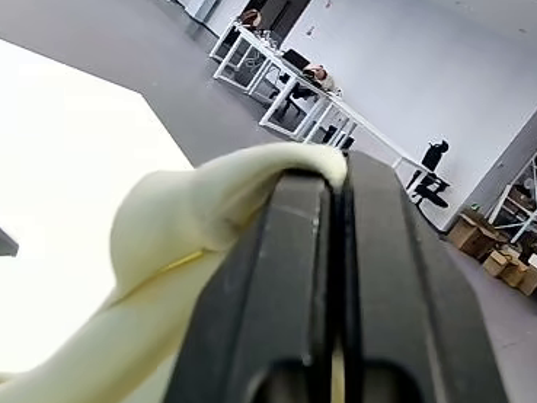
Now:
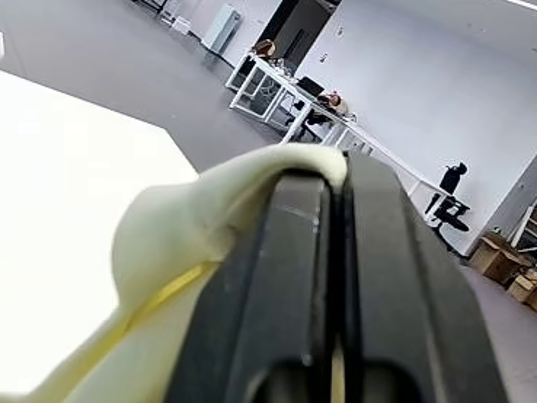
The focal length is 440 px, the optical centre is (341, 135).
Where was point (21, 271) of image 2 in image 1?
out of view
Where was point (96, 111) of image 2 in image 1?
[68, 71]
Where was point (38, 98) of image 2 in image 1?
[6, 54]
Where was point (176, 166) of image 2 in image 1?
[150, 130]
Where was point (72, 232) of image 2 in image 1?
[36, 188]
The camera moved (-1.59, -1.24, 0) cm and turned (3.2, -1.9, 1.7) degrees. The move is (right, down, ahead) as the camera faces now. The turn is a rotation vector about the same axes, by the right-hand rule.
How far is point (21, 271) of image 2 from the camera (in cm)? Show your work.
In image 1: out of view, so can't triangulate
Depth ≈ 40.6 cm
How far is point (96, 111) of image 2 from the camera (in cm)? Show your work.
In image 1: (68, 71)
Lens distortion: small
With the camera's turn undone = (68, 71) rotated by (-3.2, 1.9, -1.7) degrees = (88, 105)
Shift in x = 88 − 96 = -8 px, too small to triangulate
Depth ≈ 86.1 cm
